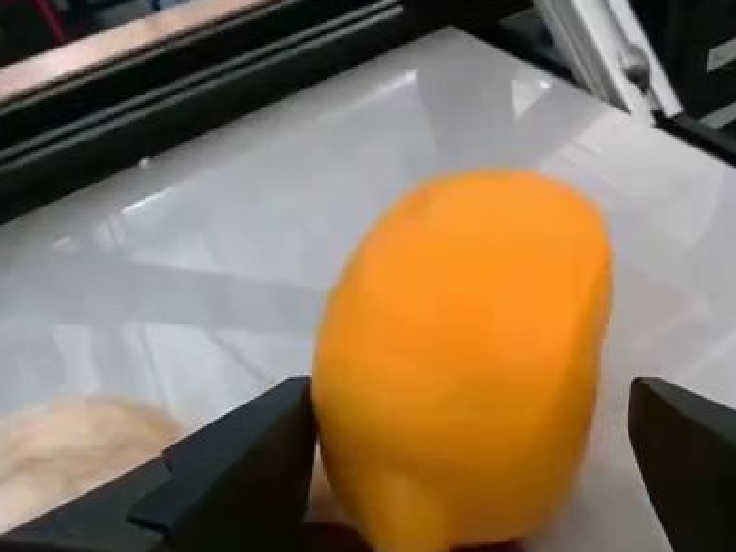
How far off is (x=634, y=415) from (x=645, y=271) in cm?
5.5

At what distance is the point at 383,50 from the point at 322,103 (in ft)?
0.153

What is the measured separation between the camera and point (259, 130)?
0.254 metres

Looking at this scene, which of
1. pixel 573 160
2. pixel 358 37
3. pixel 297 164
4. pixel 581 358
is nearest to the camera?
pixel 581 358

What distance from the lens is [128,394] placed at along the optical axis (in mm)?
164

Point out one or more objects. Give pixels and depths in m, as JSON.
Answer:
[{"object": "bulb", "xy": [48, 457], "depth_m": 0.108}]

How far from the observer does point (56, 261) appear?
0.718ft

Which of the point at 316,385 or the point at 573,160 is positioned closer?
the point at 316,385

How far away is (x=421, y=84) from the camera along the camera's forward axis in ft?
0.820

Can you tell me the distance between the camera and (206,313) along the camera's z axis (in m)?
0.180

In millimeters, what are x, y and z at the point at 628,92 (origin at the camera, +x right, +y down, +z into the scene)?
(87, -62, 202)

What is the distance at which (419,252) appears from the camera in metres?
0.104

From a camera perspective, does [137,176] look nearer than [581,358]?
No

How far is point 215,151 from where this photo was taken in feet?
0.821

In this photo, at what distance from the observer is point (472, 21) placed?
0.948 ft

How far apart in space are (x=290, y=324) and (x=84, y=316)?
6.9 centimetres

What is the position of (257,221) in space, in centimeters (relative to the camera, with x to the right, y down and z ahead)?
(-3.6, -1.7, 20.7)

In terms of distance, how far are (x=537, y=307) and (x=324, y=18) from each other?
234 millimetres
